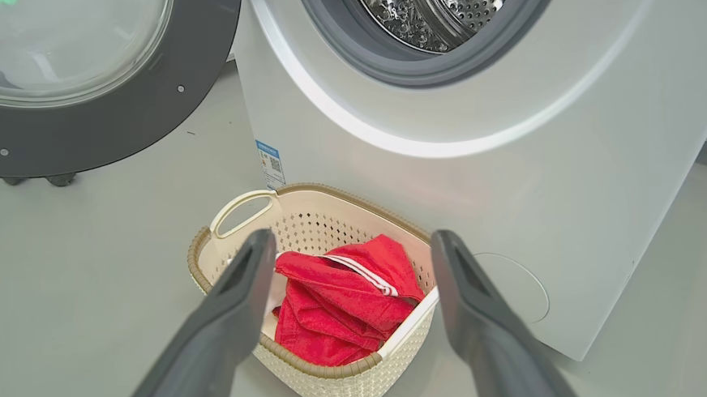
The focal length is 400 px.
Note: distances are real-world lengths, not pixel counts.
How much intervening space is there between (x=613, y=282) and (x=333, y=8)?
423 millimetres

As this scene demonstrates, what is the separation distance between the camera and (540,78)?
358 mm

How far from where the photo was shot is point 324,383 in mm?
350

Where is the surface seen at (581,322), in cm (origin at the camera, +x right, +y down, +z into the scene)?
(24.7, 13.5, 42.6)

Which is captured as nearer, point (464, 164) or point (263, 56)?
point (464, 164)

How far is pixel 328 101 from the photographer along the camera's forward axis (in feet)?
1.723

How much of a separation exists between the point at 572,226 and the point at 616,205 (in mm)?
44

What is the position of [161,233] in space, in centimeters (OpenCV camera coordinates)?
(-35.7, 6.6, 72.2)

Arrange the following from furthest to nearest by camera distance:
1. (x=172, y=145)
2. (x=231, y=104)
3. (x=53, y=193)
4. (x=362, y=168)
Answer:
(x=231, y=104) → (x=172, y=145) → (x=53, y=193) → (x=362, y=168)

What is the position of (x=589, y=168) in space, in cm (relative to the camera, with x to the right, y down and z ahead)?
(20.1, -2.5, 34.8)

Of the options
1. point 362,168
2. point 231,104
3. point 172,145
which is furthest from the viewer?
point 231,104

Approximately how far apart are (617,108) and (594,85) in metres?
0.024

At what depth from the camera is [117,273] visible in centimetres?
63.9

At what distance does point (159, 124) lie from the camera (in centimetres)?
48.5

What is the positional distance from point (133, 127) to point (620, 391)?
64.6 centimetres

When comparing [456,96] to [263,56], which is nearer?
[456,96]

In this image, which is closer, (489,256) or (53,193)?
(489,256)

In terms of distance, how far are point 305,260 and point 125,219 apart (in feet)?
1.677

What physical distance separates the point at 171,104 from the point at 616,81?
45.3cm

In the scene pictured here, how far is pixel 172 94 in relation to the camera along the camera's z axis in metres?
0.481

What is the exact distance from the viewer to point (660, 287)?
57.2cm

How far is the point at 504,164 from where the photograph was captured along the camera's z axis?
0.396 meters

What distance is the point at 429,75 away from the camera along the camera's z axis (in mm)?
426
